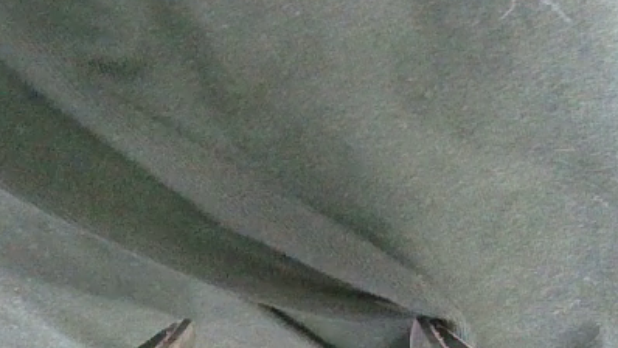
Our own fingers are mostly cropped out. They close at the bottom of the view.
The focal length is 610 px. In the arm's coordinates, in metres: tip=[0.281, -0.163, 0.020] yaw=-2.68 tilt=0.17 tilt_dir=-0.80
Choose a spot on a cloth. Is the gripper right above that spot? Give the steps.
Cloth: at (269, 114)
Going straight down, the gripper lands at: (301, 308)
Error right in the image: about -0.005 m
Error up in the image: about 0.054 m
Image right, in the arm's axes = (cos(yaw), sin(yaw)) = (cos(-2.68), sin(-2.68)) = (-0.895, -0.445)
Image up, in the arm's axes = (-sin(yaw), cos(yaw)) = (0.445, -0.895)
Move = error right * image right + error up * image up = -0.005 * (-0.895, -0.445) + 0.054 * (0.445, -0.895) = (0.029, -0.046) m
Goal = tip + move = (0.281, -0.163) + (0.029, -0.046) = (0.310, -0.209) m
Length of the move = sqrt(0.029^2 + (-0.046)^2) = 0.054 m
Lined up (within 0.02 m)? 0.054 >= 0.02, so no
